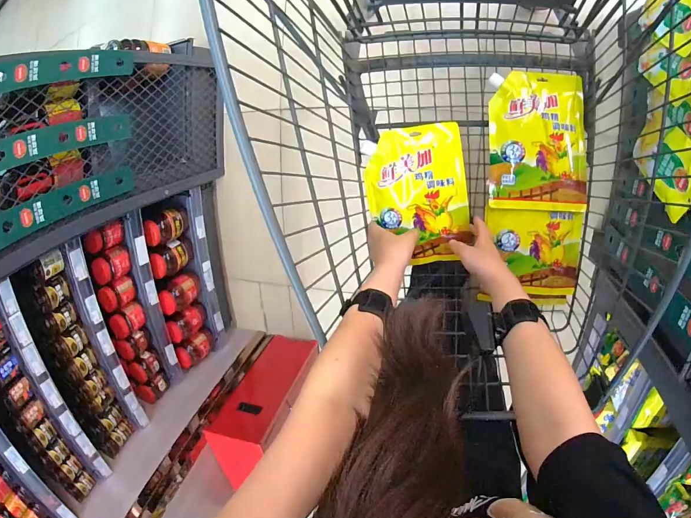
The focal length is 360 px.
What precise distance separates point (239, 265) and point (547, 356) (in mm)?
1143

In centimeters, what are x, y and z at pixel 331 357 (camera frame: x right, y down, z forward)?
(-1.5, 9.6, 34.3)

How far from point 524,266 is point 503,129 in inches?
8.94

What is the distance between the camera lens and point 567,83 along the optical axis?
17.90 inches

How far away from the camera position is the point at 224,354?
1.26 meters

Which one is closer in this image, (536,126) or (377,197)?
(536,126)

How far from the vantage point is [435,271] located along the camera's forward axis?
39.48 inches

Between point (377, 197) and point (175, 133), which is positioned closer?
point (377, 197)

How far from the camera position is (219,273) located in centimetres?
126.1

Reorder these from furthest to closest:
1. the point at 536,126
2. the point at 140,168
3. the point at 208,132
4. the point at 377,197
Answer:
the point at 208,132 → the point at 140,168 → the point at 377,197 → the point at 536,126

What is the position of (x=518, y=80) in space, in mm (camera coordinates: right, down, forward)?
(265, -290, 473)

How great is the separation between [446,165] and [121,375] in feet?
3.13

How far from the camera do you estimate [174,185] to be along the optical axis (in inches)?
38.25

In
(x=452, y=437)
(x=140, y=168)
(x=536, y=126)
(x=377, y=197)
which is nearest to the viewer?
(x=452, y=437)

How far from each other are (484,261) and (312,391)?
292 mm

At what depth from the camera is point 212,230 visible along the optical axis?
1194 mm

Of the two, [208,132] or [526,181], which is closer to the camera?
[526,181]

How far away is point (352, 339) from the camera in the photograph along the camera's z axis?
357mm

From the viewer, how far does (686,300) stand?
0.42 meters

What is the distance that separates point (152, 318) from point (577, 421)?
1067 mm

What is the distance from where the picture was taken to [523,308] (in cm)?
37.7

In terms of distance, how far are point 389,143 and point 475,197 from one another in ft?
0.56

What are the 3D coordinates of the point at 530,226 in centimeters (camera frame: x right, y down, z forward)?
(29.1, -5.4, 51.3)
